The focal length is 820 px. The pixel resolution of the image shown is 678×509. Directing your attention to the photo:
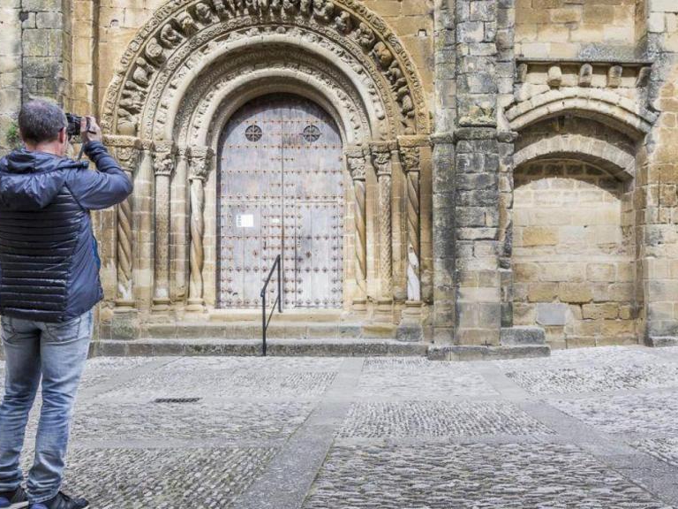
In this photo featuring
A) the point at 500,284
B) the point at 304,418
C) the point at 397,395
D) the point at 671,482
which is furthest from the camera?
the point at 500,284

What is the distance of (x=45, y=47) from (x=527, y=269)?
23.3 ft

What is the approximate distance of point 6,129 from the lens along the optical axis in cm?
1046

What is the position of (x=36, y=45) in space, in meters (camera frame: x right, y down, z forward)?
(-3.89, -2.69, 10.31)

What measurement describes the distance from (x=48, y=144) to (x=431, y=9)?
860 cm

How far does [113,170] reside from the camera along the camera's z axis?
3.25 metres

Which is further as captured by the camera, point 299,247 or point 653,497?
point 299,247

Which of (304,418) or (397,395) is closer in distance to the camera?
(304,418)

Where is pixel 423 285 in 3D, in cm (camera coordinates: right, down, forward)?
(112, 42, 1092)

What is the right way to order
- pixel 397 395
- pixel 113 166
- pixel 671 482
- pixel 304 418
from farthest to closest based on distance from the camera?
pixel 397 395 → pixel 304 418 → pixel 671 482 → pixel 113 166

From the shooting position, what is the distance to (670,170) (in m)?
11.1

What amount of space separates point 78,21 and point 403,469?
28.5 ft

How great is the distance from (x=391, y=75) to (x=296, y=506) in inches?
333

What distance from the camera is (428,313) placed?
35.7 ft

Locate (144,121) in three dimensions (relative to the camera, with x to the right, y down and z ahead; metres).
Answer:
(-2.71, -1.85, 11.23)

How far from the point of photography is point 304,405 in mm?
6588

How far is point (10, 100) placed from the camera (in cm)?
1050

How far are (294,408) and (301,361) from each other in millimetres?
3702

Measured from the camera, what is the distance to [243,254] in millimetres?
11967

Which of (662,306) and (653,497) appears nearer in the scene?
(653,497)

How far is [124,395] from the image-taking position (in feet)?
23.7

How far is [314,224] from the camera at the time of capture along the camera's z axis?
39.3 feet

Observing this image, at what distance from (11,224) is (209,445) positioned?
7.27ft
